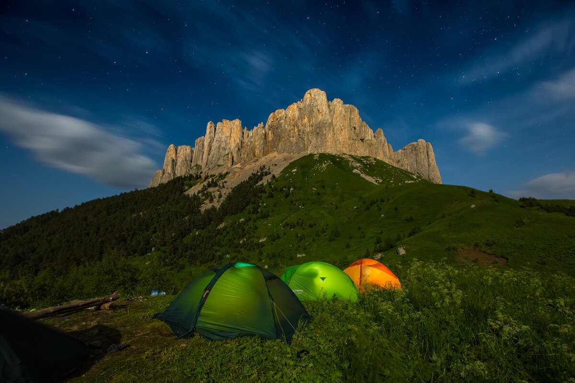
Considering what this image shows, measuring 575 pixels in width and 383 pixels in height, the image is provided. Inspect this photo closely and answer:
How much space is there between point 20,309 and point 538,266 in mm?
42279

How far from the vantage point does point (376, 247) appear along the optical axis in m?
40.4

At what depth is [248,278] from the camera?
29.4 ft

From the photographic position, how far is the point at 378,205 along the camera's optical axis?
61156 mm

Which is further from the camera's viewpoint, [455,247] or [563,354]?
[455,247]

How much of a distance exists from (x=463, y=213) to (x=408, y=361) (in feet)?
136

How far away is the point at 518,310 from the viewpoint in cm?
604

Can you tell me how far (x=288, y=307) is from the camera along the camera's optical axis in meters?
8.73

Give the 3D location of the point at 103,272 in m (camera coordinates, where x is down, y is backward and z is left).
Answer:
(7.50, -20.12, 16.97)

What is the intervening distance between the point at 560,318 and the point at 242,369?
320 inches

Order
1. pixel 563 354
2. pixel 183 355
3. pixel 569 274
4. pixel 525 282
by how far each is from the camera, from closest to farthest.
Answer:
pixel 563 354, pixel 183 355, pixel 525 282, pixel 569 274

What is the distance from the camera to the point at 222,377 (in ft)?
18.6

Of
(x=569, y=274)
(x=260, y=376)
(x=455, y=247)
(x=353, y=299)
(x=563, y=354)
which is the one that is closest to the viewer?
(x=563, y=354)

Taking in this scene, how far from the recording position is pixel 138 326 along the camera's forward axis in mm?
9188

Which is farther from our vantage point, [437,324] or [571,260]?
[571,260]

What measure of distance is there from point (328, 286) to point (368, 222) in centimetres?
4849

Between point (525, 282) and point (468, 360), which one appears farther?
point (525, 282)

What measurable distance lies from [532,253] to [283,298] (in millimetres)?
30630

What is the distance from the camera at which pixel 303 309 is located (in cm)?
920

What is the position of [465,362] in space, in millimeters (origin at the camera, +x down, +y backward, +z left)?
(3320, -4223, -3450)

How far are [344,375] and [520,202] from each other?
51.7 m

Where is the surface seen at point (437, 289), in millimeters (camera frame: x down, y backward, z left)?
(3520, -7828, -5379)

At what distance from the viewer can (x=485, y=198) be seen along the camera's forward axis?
44531 millimetres
